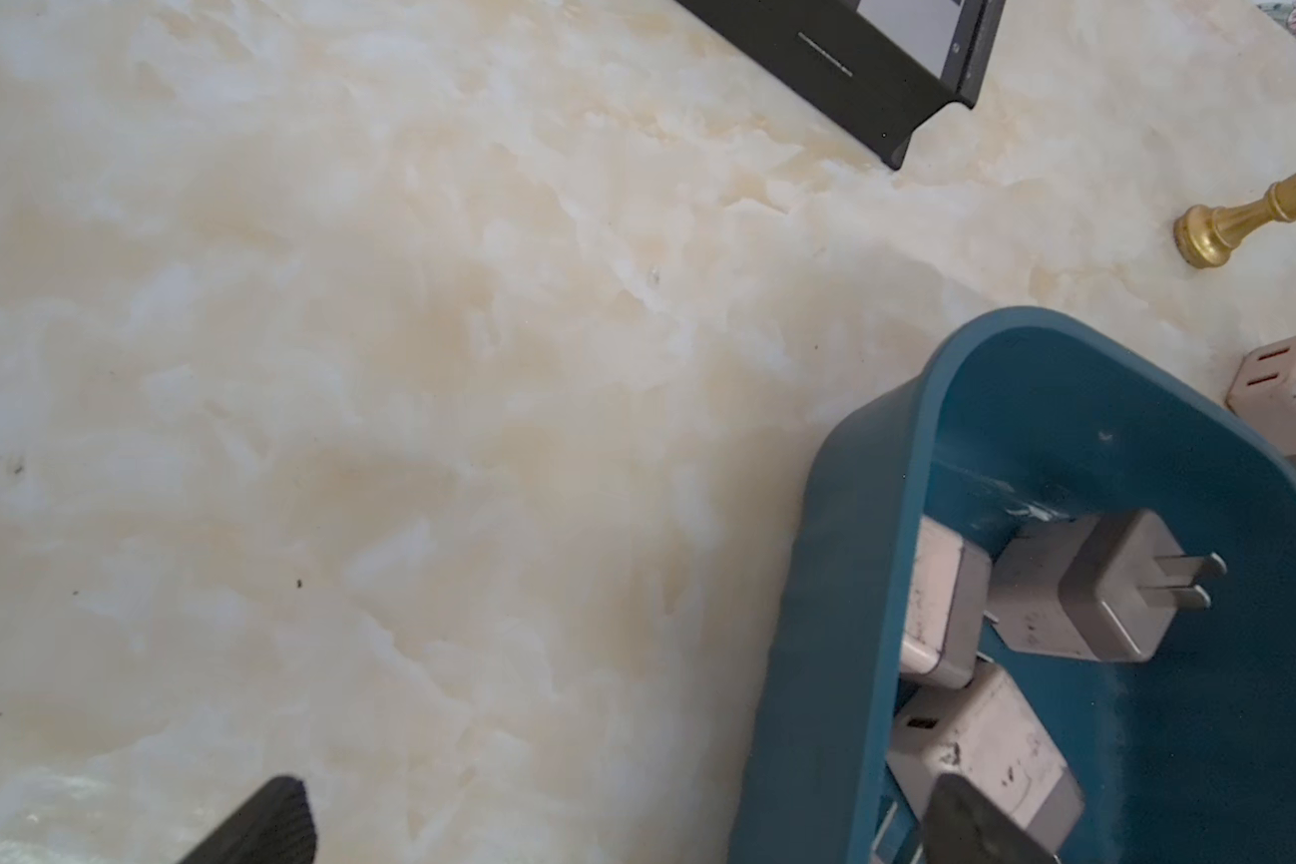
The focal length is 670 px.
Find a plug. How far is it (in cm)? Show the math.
Position in the image: (1091, 582)
Endpoints: (1107, 514), (1107, 661)
Apparent size = 661 - 514 = 147 px
True size ~ 4.1 cm
Distance = focal length * true size / apparent size = 670 * 4.1 / 147 = 18.7 cm
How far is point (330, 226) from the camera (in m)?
0.183
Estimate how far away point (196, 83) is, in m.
0.178
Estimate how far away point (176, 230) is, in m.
0.169
